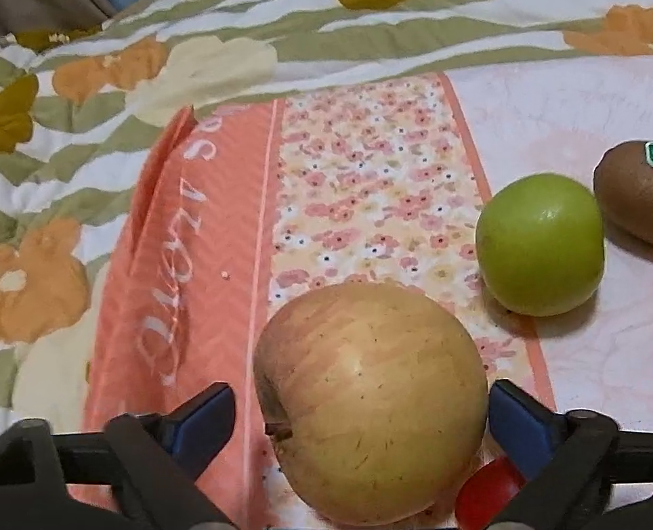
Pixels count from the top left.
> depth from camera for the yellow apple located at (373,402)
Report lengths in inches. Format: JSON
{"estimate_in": 4}
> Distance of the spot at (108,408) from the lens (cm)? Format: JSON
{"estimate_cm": 15}
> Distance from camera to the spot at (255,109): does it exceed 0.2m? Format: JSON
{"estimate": true}
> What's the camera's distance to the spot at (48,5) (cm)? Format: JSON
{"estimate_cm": 115}
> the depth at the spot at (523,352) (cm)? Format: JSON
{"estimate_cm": 18}
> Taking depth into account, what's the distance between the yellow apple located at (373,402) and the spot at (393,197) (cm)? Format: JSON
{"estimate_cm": 15}
